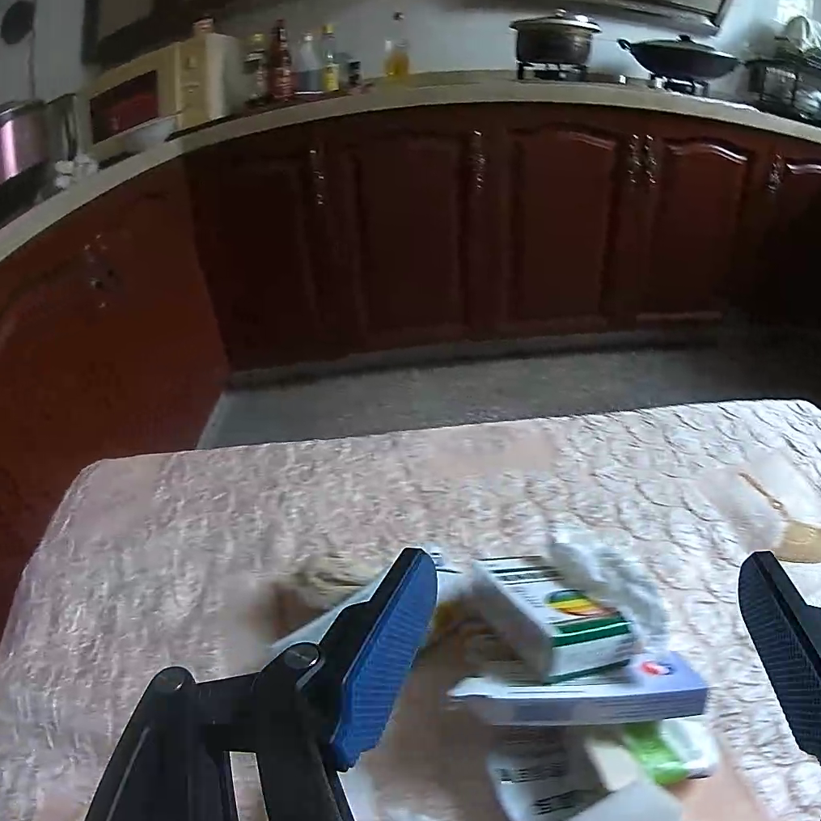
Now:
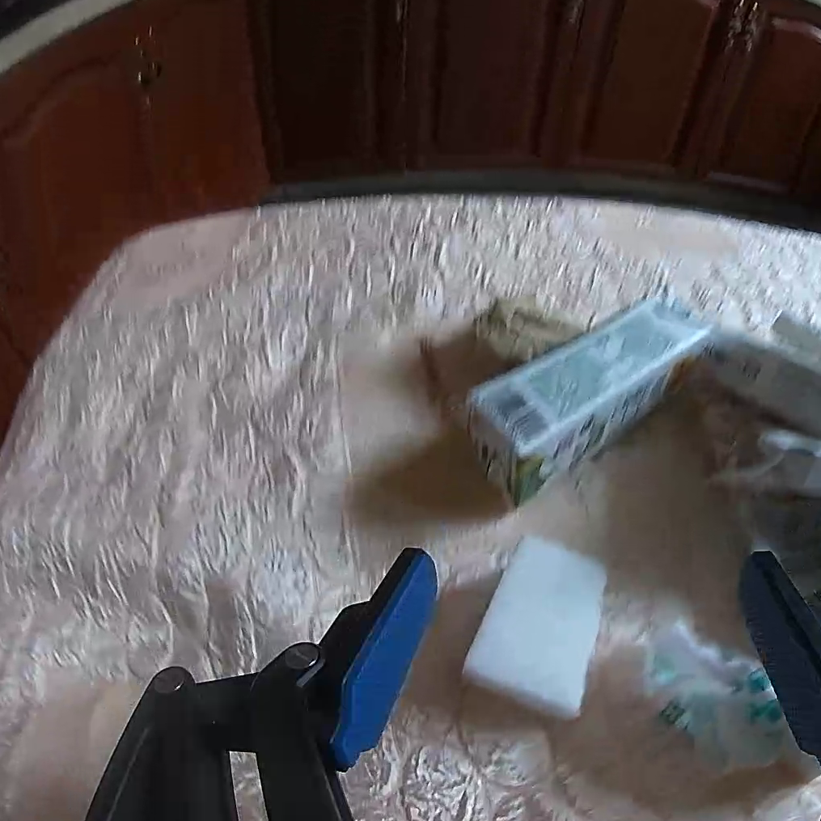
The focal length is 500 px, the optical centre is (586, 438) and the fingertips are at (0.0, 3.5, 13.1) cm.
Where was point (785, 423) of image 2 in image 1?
[517, 658]
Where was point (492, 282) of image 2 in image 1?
[328, 529]
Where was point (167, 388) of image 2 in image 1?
[114, 610]
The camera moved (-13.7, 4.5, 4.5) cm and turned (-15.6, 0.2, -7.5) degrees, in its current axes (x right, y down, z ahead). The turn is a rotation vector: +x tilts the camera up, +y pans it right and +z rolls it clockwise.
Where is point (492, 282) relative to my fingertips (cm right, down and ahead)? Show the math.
In image 1: (328, 529)
Lens distortion: too large to triangulate
Estimated depth ≈ 28.7 cm
Right of the camera ≈ -5.7 cm
Down from the camera ≈ -9.4 cm
Offset = (right, down, depth) - fingertips = (-5.7, -9.4, 28.7) - (0.0, 3.5, 13.1) = (-5.7, -12.9, 15.6) cm
Between the fingers? no
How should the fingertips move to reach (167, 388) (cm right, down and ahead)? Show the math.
In image 1: (114, 610)
Lens distortion: too large to triangulate
Estimated depth ≈ 20.5 cm
Right of the camera ≈ -23.4 cm
Down from the camera ≈ -2.8 cm
Offset = (right, down, depth) - fingertips = (-23.4, -2.8, 20.5) - (0.0, 3.5, 13.1) = (-23.4, -6.3, 7.4) cm
Between the fingers? no
